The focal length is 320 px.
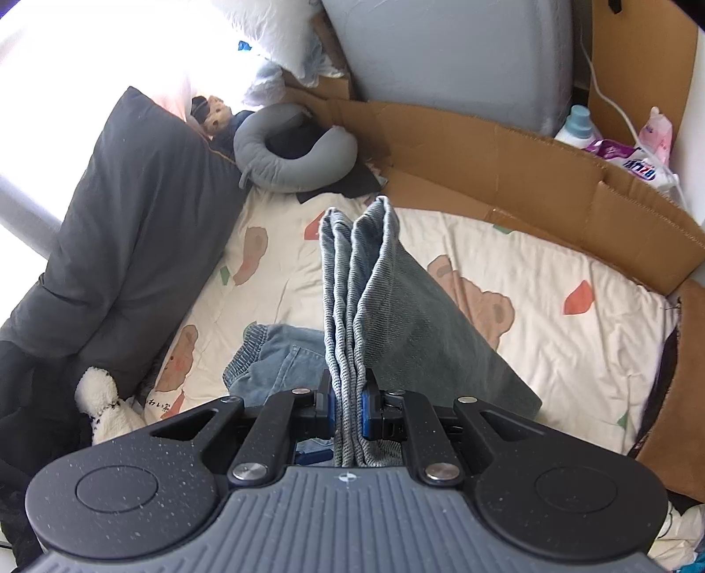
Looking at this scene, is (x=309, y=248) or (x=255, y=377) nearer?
(x=255, y=377)

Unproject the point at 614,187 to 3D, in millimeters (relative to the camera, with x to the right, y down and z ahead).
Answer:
(438, -183, 374)

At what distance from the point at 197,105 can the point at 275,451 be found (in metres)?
0.886

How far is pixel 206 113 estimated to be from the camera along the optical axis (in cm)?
68.3

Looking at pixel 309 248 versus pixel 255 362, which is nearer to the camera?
pixel 255 362

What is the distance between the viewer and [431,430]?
72 millimetres

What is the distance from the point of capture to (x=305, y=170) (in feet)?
2.298

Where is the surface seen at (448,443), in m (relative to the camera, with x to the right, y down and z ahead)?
(0.023, 0.032, 0.065)

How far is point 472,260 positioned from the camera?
1.994ft

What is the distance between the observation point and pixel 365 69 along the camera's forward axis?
0.596 m

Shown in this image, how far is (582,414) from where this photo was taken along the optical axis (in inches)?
16.12

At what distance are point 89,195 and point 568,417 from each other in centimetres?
106.6

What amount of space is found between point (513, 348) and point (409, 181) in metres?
0.482

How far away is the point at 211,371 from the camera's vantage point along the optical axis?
0.707 meters

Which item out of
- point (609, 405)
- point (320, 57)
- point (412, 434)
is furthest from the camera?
point (320, 57)

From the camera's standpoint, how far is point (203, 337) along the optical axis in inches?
29.92

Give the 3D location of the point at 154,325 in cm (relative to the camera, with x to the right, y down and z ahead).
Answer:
(-50.4, 6.8, 74.3)

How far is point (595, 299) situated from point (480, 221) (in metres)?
0.295

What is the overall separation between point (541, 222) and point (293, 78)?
657mm

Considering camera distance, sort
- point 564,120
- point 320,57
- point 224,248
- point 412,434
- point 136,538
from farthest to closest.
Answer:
point 224,248 > point 320,57 > point 564,120 > point 412,434 > point 136,538

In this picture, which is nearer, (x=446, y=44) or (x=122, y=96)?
(x=446, y=44)

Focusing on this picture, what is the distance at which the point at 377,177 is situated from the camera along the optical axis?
0.790m

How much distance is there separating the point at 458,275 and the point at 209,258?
604 millimetres
